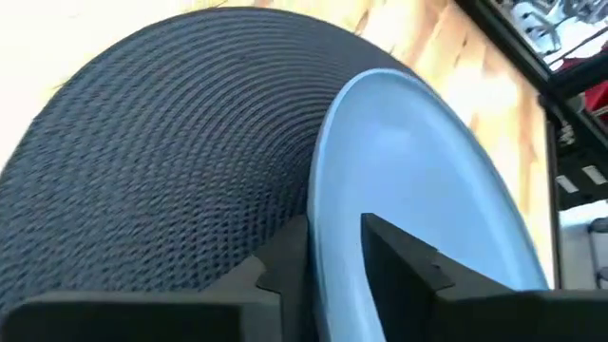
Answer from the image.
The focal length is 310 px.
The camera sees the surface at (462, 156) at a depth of 237 mm.
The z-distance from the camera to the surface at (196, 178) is 157 mm.
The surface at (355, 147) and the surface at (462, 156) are 116 mm apart.
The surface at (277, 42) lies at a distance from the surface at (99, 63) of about 120 mm.
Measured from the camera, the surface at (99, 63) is 154 mm away.
